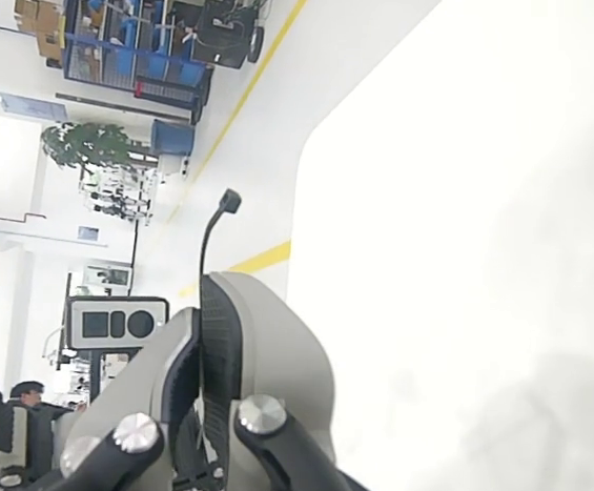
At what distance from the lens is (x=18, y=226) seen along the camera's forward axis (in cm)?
640.8

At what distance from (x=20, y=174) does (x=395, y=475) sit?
24.535 ft

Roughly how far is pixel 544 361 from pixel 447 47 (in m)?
0.269

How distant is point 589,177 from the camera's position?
0.941 ft

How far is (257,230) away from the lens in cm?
296.9

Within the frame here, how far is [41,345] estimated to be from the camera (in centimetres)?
632.5

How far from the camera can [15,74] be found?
434.0 cm

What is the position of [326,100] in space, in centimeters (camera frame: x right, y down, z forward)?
(9.8, -64.7, 232.4)

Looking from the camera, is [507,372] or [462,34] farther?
[462,34]

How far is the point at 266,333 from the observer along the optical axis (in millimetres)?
102

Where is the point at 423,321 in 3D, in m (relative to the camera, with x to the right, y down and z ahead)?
(0.090, 0.061, 0.376)

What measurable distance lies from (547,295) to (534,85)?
133 millimetres

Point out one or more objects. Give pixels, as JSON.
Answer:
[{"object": "zip tie", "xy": [230, 201]}]

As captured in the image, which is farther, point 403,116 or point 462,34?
point 403,116

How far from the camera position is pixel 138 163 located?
5.502 meters

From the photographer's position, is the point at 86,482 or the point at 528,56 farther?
the point at 528,56

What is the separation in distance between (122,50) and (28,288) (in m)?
4.018

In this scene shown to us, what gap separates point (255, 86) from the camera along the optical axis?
3.483 metres
